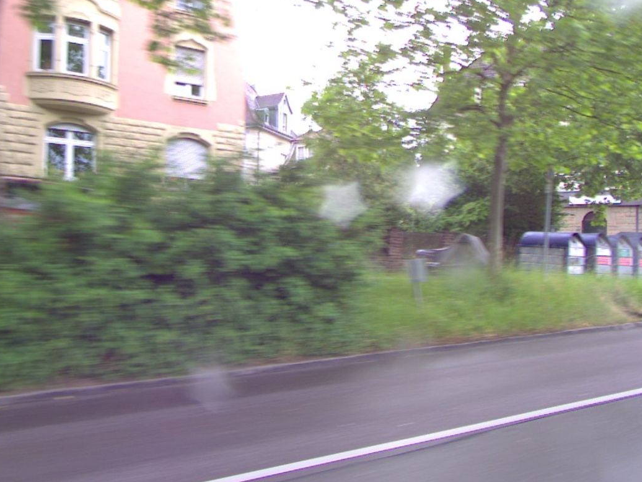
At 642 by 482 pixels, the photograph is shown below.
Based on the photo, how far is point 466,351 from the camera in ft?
32.6

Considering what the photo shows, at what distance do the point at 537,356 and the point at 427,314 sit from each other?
1766mm

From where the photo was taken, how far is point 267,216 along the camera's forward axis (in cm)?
801

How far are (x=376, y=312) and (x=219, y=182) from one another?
142 inches

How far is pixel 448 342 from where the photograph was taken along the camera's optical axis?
34.5 feet

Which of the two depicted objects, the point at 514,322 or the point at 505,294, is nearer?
the point at 514,322

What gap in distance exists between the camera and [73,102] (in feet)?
64.5

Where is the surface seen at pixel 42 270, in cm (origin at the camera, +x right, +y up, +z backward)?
(-322, -33, -666)

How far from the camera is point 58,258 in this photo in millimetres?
6670

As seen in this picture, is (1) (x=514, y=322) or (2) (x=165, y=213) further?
(1) (x=514, y=322)

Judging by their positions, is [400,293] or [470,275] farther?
[470,275]

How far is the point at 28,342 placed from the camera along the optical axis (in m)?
6.12

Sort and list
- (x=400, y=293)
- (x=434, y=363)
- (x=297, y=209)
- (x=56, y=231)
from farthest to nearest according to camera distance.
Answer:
(x=400, y=293) > (x=297, y=209) > (x=434, y=363) > (x=56, y=231)

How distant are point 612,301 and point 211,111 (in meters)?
14.8

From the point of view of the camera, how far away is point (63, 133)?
24259 mm

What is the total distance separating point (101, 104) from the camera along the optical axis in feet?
67.2

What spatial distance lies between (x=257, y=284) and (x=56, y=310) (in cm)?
301

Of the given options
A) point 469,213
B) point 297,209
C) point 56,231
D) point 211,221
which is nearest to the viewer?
point 56,231

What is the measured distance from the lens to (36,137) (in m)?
19.3

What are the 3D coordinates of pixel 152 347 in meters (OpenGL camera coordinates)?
(-2.02, -1.23, -7.12)

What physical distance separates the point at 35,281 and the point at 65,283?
15.4 inches

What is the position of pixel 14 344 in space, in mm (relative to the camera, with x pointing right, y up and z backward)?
(-3183, -1039, -5944)

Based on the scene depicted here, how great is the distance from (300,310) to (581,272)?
974 cm
